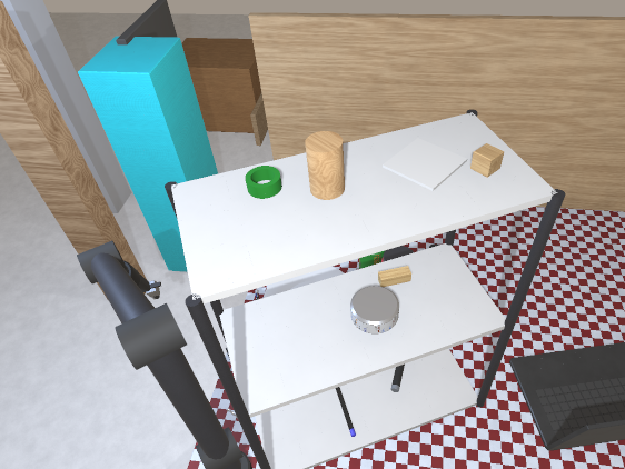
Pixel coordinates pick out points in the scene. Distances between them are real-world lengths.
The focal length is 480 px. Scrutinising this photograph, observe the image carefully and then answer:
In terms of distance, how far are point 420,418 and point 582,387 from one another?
36.6 centimetres

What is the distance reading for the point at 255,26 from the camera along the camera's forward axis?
1239 mm

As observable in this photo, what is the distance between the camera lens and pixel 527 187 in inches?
24.55

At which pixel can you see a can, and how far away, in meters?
(375, 309), 0.817 meters

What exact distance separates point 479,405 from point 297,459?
1.330 feet

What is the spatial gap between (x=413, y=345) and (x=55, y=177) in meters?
1.73

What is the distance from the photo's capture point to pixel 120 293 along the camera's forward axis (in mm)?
709

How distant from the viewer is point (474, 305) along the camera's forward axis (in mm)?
847

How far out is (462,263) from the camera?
91.9 centimetres

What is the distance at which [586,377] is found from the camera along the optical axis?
102.9 cm

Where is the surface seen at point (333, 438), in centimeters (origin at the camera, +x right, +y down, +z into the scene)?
(4.4, 42.8, 98.8)

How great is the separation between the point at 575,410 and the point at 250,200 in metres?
0.83

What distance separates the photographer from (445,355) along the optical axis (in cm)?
110.4

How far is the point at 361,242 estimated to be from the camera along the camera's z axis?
1.890ft

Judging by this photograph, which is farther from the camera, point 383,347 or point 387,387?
point 387,387

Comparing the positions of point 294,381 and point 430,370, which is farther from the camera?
point 430,370

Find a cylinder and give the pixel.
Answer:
[325,165]

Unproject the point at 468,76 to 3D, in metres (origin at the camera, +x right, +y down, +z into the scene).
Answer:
(0.395, -0.397, 1.219)

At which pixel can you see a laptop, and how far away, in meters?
[605,396], 0.994 meters

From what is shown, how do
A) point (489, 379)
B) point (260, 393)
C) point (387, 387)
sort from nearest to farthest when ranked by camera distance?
point (260, 393)
point (489, 379)
point (387, 387)
